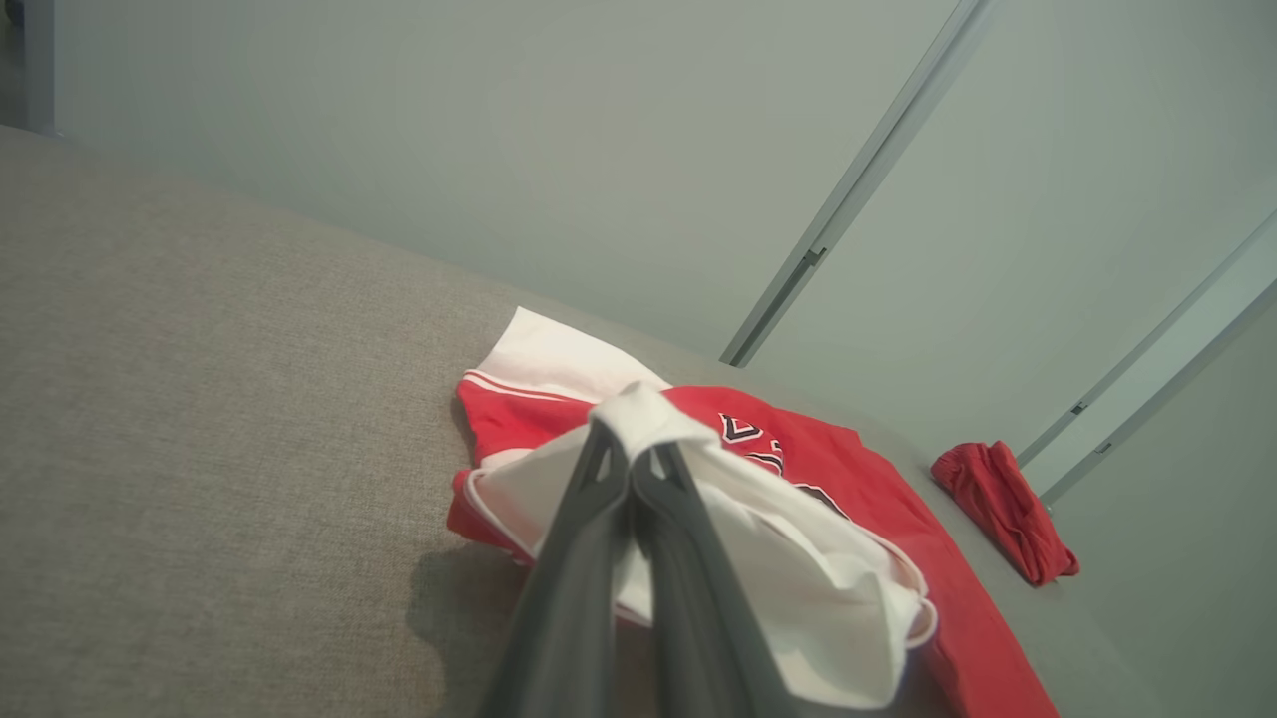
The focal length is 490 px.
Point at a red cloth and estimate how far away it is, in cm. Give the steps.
Pixel: (1008, 509)
Edge pixels: (986, 535), (1032, 492)
Size in the image = √((1032 - 986)² + (535 - 492)²) = 63 px
Actual size ≈ 6.0 cm
Depth = focal length · actual size / size in the image = 490 · 6.0 / 63 = 46.7 cm
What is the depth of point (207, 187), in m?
0.32
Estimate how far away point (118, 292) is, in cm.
20.7
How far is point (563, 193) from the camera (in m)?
0.67
